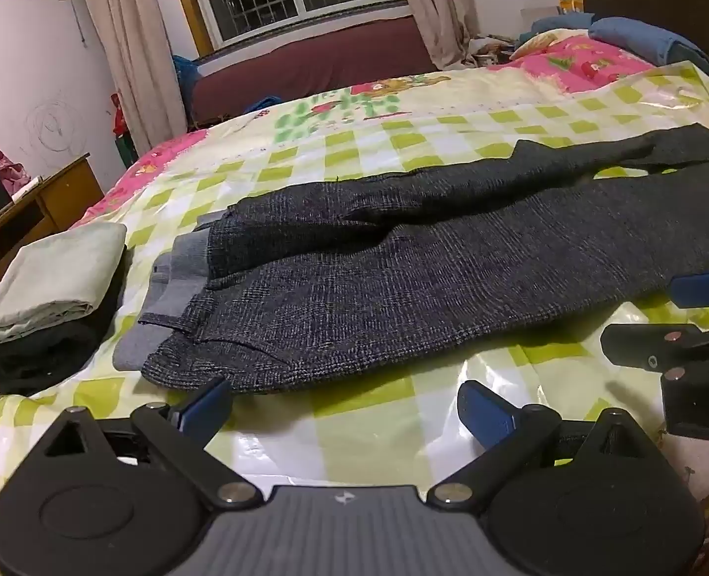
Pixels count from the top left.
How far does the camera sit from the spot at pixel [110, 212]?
72.4 cm.
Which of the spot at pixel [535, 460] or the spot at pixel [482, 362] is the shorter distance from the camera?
The spot at pixel [535, 460].
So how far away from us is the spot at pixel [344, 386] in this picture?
19.6 cm.
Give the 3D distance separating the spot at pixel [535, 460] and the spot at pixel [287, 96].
229.7 cm.
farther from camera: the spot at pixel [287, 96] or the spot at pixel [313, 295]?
The spot at pixel [287, 96].
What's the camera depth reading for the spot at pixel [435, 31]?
172.3 cm.
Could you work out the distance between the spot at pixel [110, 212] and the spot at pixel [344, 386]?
81.1 cm.
